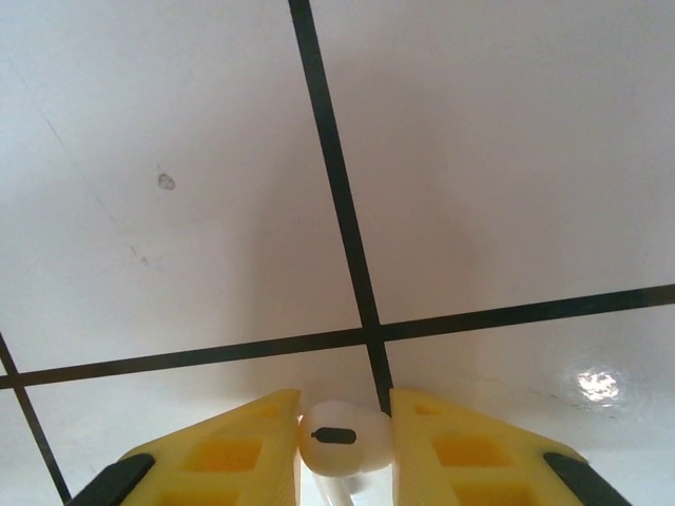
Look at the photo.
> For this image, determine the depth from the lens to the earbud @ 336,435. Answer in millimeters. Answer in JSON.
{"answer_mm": 83}
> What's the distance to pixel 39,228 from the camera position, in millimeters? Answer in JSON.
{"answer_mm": 99}
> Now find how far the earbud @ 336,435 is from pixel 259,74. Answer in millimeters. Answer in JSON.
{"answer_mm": 73}
